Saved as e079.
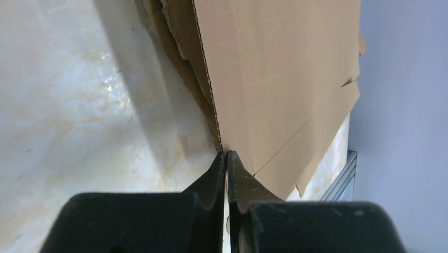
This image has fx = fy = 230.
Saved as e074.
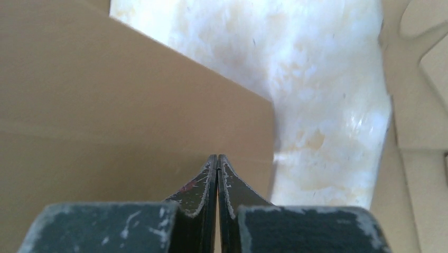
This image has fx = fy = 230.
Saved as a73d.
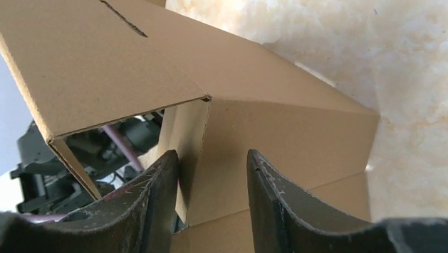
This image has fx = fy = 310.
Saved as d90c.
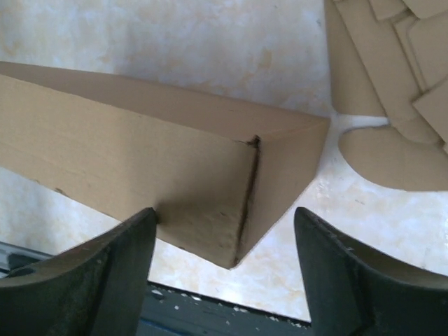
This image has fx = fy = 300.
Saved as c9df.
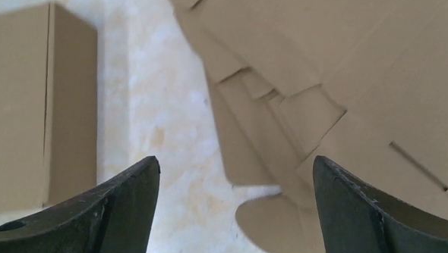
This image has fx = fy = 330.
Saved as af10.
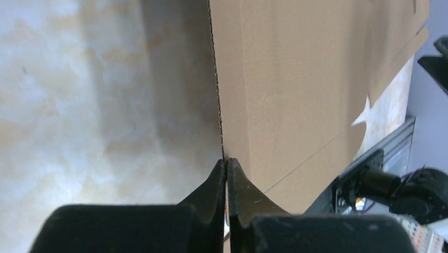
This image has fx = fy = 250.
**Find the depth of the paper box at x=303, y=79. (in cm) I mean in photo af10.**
~25.9 centimetres

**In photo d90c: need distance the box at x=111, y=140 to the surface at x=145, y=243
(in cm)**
~5.9 centimetres

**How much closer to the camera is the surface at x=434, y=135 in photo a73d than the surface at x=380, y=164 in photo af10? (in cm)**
25.2 centimetres

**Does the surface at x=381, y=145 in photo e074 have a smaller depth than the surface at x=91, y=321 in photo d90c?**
no

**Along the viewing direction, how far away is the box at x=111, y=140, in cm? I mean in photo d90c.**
~15.4 centimetres

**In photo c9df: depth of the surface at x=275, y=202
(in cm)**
~27.3 centimetres

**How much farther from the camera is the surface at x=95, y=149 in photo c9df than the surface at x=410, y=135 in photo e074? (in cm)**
18.1 centimetres

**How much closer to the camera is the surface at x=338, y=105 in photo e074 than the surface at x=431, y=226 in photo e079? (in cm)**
36.2 centimetres

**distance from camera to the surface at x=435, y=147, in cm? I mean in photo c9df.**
~23.1 centimetres

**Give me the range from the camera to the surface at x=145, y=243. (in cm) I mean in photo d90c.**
~12.4 centimetres

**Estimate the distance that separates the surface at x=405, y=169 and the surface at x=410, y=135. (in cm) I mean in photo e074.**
~2.7 centimetres

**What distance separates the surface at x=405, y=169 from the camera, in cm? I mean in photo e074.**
~16.3 centimetres

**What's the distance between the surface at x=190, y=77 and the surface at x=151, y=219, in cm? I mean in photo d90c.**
~23.6 centimetres

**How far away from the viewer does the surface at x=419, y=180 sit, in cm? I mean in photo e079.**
~53.3 centimetres

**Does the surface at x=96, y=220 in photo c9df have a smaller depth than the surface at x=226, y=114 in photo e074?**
yes

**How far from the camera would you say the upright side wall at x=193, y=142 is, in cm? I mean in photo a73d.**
~14.3 centimetres

